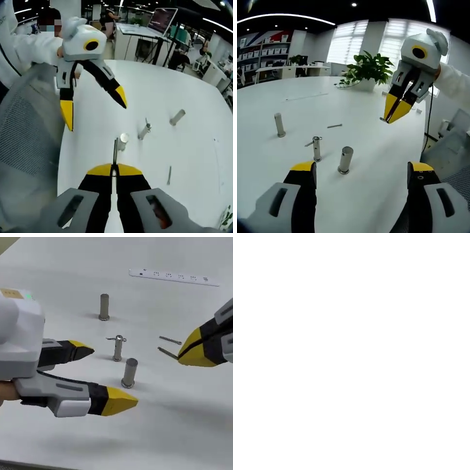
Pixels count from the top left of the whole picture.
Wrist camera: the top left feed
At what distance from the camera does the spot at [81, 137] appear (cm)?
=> Close to 25.1cm.
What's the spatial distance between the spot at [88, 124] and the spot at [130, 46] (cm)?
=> Looks like 191.2cm.
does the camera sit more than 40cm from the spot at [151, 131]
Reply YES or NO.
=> NO
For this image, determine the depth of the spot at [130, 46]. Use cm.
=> The camera is 159.9cm from the spot at [130, 46].
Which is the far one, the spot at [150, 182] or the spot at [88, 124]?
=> The spot at [88, 124] sits farther back.
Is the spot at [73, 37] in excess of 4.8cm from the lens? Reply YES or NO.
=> YES
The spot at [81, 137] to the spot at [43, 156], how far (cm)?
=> Close to 11.7cm.
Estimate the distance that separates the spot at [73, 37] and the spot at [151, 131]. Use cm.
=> That's roughly 29.2cm.
